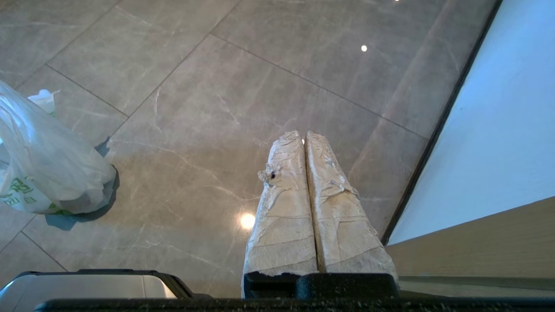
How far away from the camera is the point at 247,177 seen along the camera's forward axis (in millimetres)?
775

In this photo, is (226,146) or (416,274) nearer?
(416,274)

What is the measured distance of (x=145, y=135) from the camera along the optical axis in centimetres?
83.9

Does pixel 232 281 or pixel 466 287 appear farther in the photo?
pixel 232 281

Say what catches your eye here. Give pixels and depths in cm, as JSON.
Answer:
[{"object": "trash bag", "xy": [47, 164], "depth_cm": 58.6}]

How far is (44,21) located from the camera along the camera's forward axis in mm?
1048

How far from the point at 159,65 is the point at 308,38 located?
51.6cm

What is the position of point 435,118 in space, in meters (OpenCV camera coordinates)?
(0.478, -0.115, 0.831)

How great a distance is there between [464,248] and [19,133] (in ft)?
2.46

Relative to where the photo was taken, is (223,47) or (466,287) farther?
(223,47)

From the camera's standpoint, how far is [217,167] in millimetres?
790

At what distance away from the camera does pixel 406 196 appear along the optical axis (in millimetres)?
714

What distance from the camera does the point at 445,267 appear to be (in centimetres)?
31.6

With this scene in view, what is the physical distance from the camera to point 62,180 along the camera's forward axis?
61.9cm

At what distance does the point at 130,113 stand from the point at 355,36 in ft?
2.59

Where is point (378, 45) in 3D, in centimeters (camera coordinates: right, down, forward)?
(35.0, -38.0, 94.8)

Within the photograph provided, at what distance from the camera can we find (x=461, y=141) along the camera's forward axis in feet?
1.77

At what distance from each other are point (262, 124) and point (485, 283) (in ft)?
2.20
